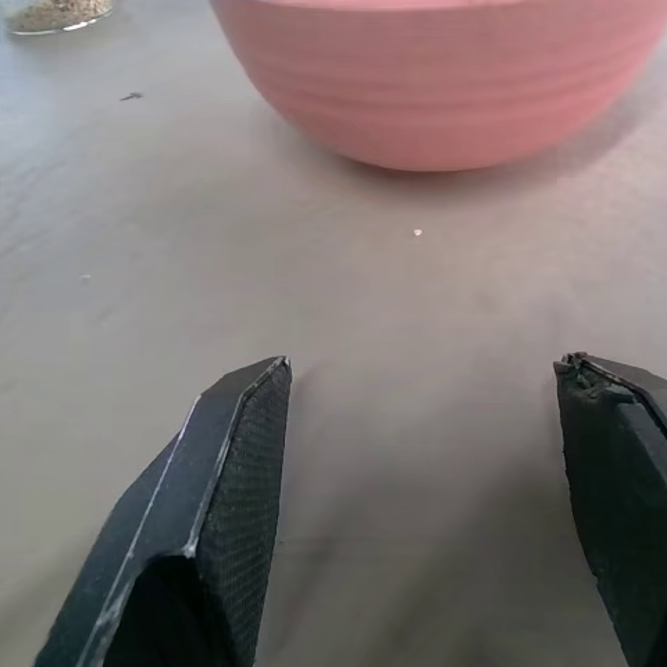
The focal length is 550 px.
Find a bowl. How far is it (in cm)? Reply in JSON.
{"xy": [402, 84], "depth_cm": 12.0}
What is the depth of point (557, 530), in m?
0.088
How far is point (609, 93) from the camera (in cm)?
13.7
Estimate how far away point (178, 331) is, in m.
0.127
